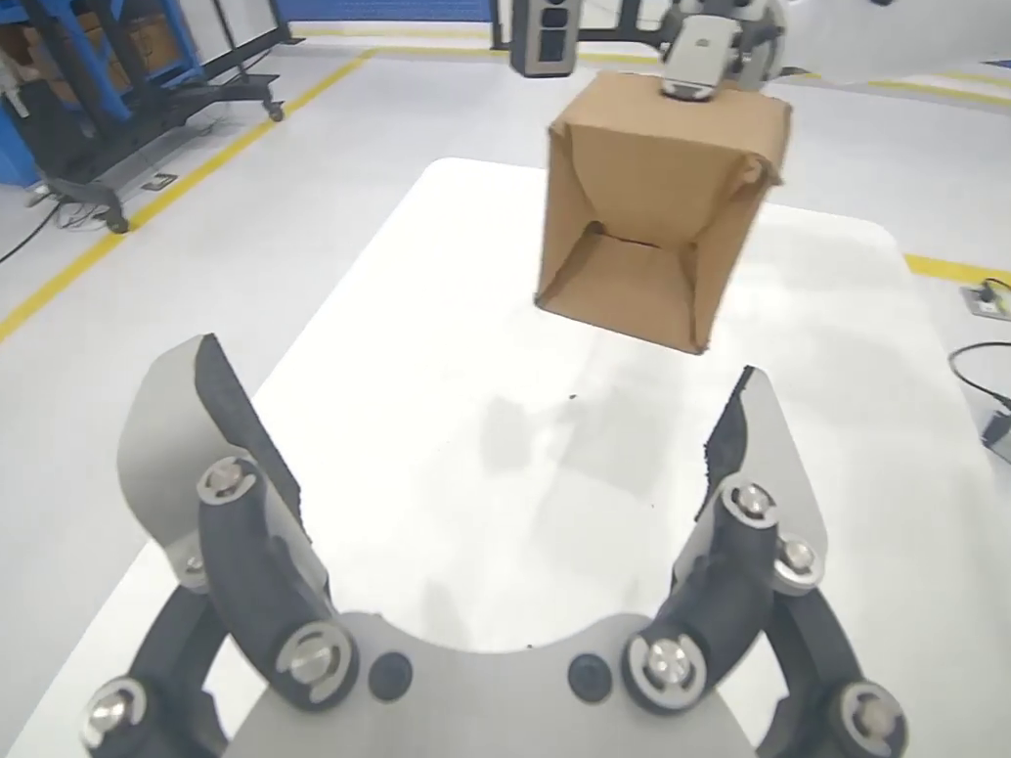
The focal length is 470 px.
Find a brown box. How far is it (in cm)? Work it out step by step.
Location: (656, 190)
Edges: (614, 330), (679, 101)
Span in the image = sqrt((679 - 614)^2 + (330 - 101)^2) = 238 px
Actual span ≈ 9.2 cm
Depth = focal length * actual span / span in the image = 470 * 9.2 / 238 = 18.2 cm
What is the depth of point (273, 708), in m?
0.054
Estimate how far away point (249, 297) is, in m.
1.386
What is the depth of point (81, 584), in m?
0.864
